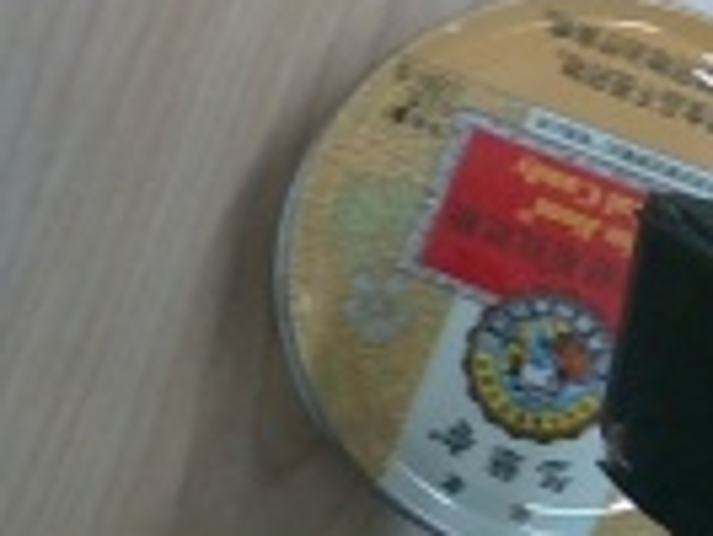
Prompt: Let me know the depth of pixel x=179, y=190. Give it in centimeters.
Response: Looks like 16.5 centimetres.

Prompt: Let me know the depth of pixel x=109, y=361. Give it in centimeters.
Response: Looks like 16.3 centimetres.

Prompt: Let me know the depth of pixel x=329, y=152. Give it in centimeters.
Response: Looks like 14.4 centimetres.

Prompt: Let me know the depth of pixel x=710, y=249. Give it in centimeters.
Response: Looks like 9.7 centimetres.

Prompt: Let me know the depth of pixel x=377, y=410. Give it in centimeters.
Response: Looks like 14.3 centimetres.

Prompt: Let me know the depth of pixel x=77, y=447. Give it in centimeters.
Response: Looks like 16.2 centimetres.

